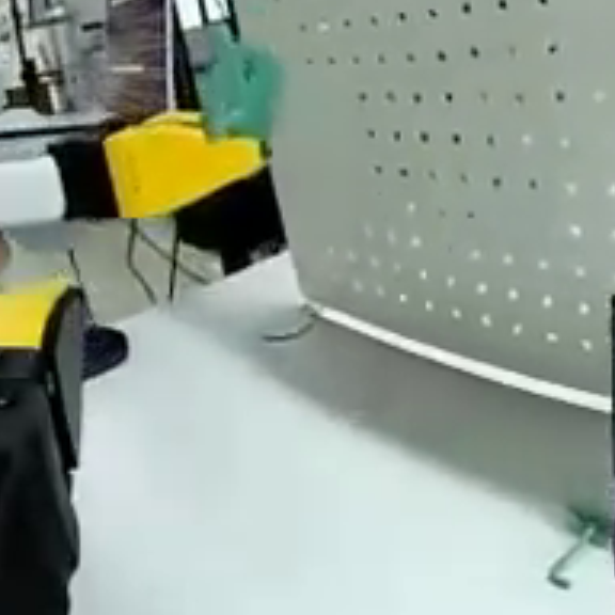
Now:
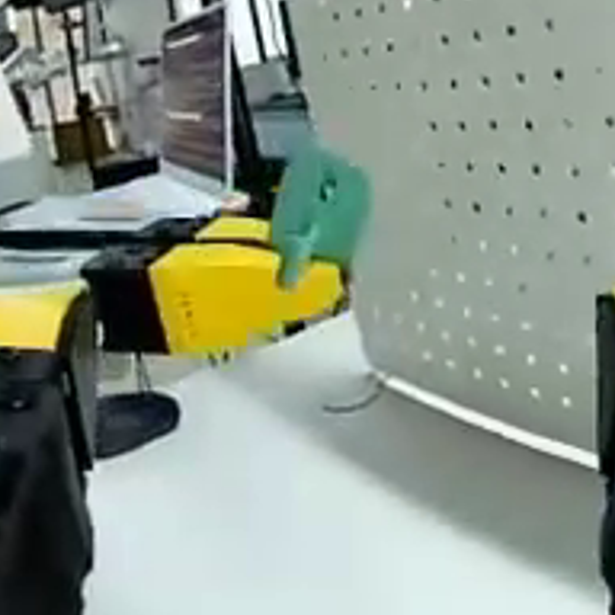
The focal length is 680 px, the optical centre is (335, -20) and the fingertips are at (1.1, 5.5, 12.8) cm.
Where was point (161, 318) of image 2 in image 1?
[113, 183]
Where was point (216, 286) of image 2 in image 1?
[159, 152]
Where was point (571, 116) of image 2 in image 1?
[479, 47]
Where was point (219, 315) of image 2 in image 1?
[160, 177]
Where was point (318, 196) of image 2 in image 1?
[242, 81]
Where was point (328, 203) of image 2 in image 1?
[250, 87]
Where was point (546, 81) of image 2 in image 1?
[456, 16]
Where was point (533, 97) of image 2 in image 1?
[445, 31]
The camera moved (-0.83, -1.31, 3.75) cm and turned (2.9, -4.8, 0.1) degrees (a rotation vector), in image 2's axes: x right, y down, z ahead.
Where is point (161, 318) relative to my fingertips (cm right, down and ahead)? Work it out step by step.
Match in image 1: (113, 183)
Lens distortion: too large to triangulate
Estimated depth ≈ 16.2 cm
Right of the camera ≈ -4.7 cm
Down from the camera ≈ 9.1 cm
Offset = (right, down, depth) − fingertips = (-4.7, 9.1, 16.2) − (1.1, 5.5, 12.8) = (-5.8, 3.6, 3.4) cm
If I closed now, would that point be between the fingertips? no
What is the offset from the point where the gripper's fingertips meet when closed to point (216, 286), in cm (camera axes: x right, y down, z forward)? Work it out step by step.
Match in image 1: (159, 152)
Lens distortion: too large to triangulate
Estimated depth ≈ 16.3 cm
Right of the camera ≈ -3.1 cm
Down from the camera ≈ 8.0 cm
Offset = (right, down, depth) − fingertips = (-3.1, 8.0, 16.3) − (1.1, 5.5, 12.8) = (-4.2, 2.5, 3.5) cm
If I closed now, would that point be between the fingertips? no
